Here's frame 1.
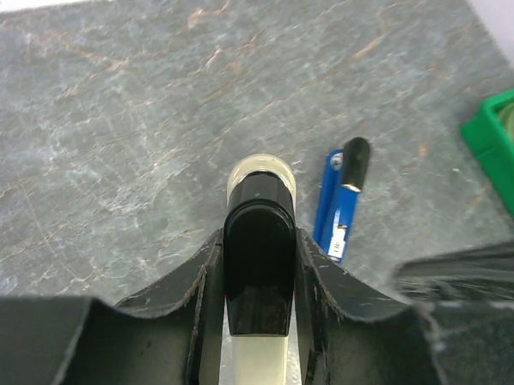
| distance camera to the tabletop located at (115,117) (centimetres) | 38.3 |
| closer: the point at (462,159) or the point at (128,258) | point at (128,258) |
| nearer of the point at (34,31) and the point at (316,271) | point at (316,271) |
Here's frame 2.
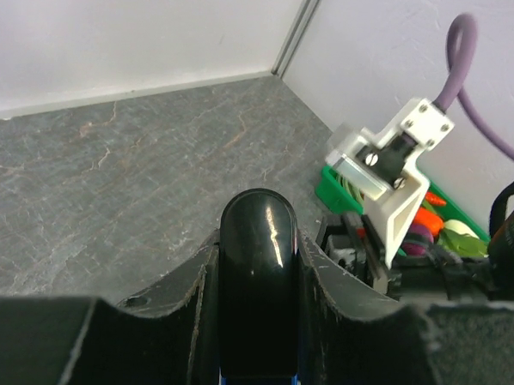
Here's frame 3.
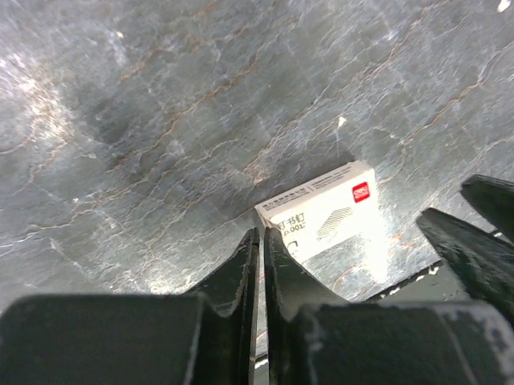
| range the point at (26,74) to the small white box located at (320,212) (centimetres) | 11.8 |
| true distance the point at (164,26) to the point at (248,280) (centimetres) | 8.7 |
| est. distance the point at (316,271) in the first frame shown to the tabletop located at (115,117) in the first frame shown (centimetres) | 35.1 |
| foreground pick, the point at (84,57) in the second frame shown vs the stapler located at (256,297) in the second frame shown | stapler located at (256,297) in the second frame shown |
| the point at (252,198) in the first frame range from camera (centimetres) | 12.3 |
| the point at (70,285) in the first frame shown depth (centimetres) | 32.1 |
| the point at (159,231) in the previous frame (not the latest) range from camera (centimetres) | 48.1 |
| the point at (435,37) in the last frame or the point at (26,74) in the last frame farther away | point at (435,37) in the last frame |
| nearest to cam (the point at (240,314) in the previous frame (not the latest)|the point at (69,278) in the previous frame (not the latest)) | point at (240,314) in the previous frame (not the latest) |
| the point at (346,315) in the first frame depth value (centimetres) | 6.2 |
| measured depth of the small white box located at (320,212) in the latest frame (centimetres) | 14.8 |
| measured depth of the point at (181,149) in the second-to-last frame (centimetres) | 59.2 |
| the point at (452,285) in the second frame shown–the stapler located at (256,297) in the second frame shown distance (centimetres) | 13.0 |
